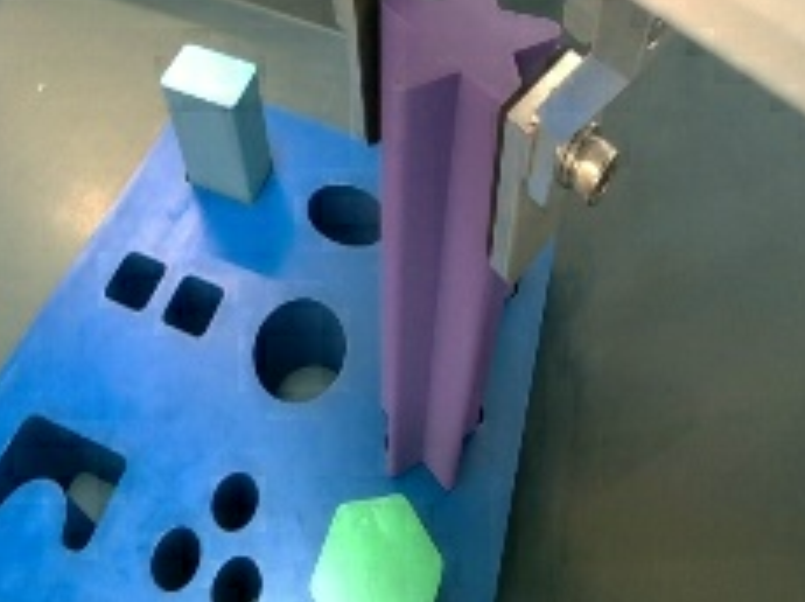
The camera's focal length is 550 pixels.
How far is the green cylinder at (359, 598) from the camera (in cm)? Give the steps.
Real size: about 3.7 cm
Endpoints: (313, 598), (435, 598)
Size in pixels = 435 - 313 = 122 px
Distance from the camera = focal length * real size / size in pixels = 550 * 3.7 / 122 = 16.7 cm
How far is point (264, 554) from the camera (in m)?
0.215
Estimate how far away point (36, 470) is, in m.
0.247
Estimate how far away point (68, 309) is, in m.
0.260
